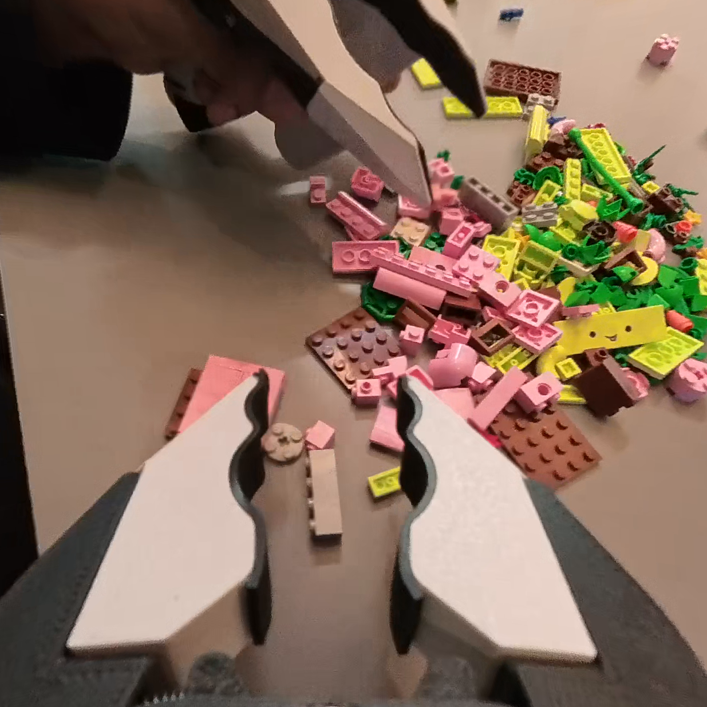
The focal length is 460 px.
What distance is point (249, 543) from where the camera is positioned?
0.073 metres

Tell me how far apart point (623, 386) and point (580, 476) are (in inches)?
1.54

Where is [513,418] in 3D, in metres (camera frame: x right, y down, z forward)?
(0.066, 0.030, 0.193)

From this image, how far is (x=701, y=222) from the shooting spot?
0.900 feet

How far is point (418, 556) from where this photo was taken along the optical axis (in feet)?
0.235

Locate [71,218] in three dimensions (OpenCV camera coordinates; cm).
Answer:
(-14.4, -6.5, 24.0)

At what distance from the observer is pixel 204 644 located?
59 mm

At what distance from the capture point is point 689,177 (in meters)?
0.296

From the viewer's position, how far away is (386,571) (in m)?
0.156

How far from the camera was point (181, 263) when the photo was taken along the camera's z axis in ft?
0.755

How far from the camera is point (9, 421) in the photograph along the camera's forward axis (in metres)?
0.180

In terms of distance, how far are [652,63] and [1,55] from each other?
1.296 ft

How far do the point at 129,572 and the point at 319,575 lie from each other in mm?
101

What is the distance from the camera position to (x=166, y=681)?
57 millimetres

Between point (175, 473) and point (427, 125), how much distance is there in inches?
11.06

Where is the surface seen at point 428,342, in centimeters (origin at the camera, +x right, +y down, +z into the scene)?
(3.3, -0.2, 21.5)
